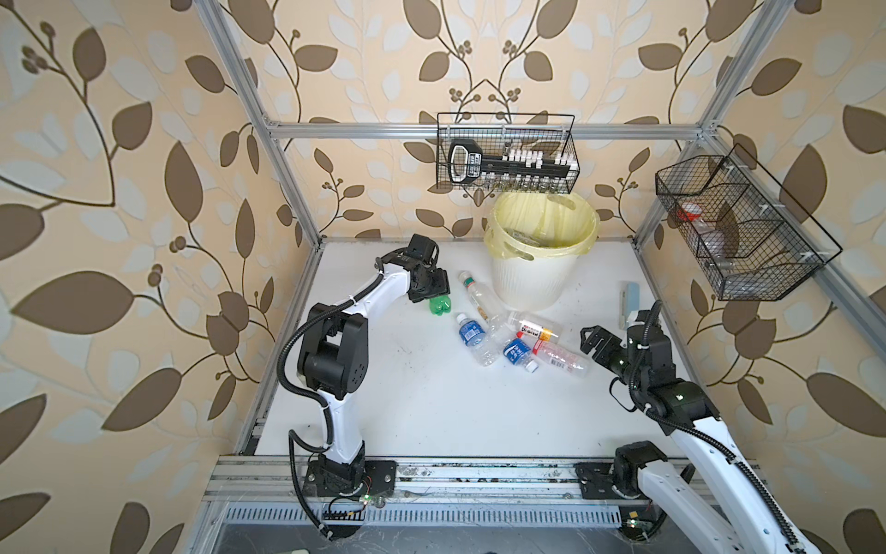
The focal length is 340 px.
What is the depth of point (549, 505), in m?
0.72
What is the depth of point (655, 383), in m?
0.57
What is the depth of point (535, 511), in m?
0.71
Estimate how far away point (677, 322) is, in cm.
106.5
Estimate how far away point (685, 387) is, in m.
0.55
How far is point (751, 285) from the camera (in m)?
0.65
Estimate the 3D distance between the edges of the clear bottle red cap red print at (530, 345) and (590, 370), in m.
0.16
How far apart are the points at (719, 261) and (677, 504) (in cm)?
48.9
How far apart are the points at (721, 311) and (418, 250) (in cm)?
80.2
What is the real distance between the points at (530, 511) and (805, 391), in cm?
59.6
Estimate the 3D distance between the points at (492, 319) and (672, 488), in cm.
51.9
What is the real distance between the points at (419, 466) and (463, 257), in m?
0.66
